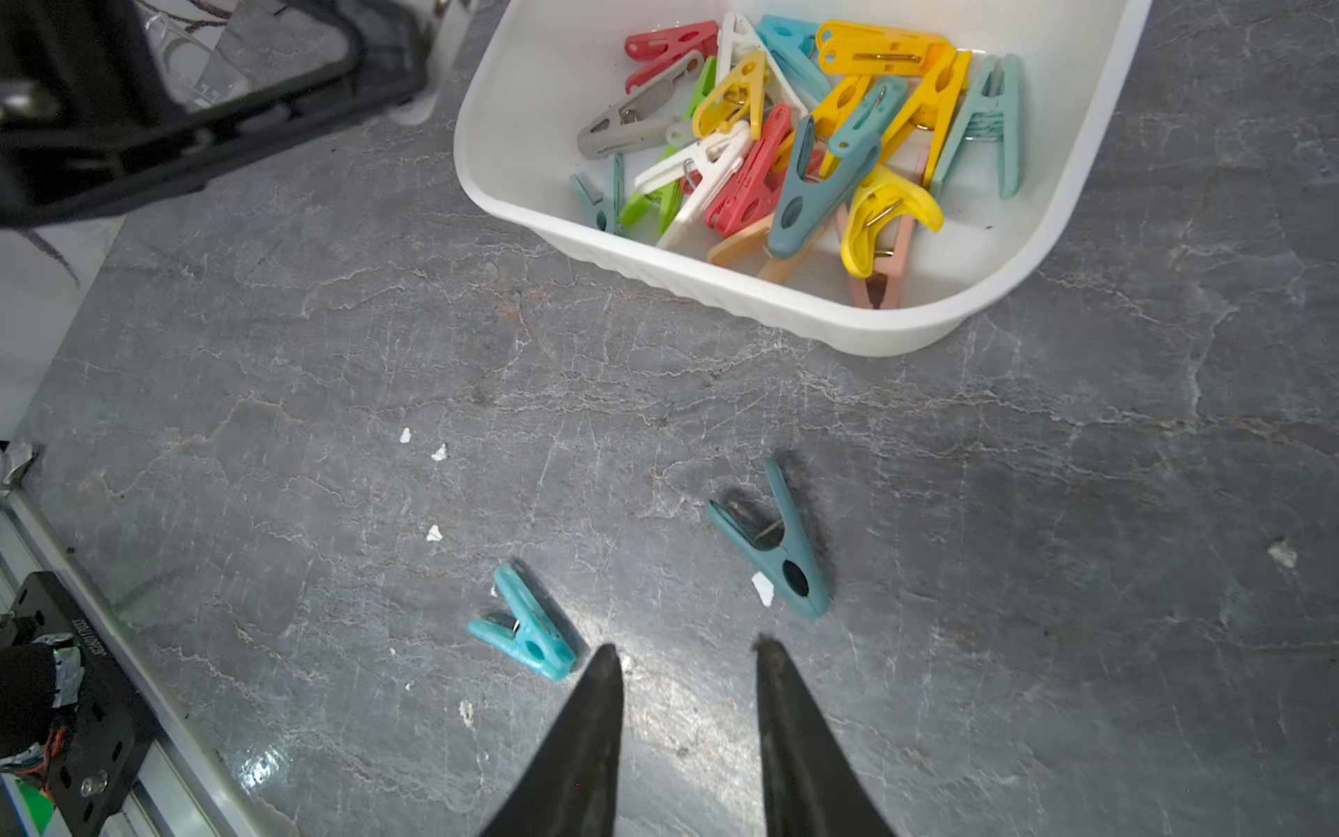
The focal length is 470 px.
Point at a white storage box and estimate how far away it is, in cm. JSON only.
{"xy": [555, 68], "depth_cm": 24.5}
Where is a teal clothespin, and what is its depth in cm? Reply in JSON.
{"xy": [788, 565], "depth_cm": 18.5}
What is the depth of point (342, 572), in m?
0.28
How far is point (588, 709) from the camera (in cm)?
8.0
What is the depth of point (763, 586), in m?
0.20
